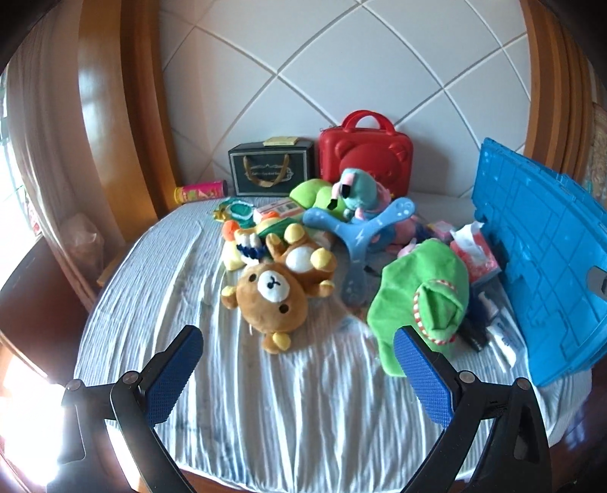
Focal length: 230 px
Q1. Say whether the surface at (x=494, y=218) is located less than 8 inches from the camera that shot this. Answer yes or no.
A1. no

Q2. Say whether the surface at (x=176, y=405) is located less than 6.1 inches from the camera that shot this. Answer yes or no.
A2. no

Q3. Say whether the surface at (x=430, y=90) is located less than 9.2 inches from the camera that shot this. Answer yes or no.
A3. no

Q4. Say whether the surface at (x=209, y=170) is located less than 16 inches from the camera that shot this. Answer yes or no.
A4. no

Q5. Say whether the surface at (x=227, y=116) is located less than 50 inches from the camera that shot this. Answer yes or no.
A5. yes

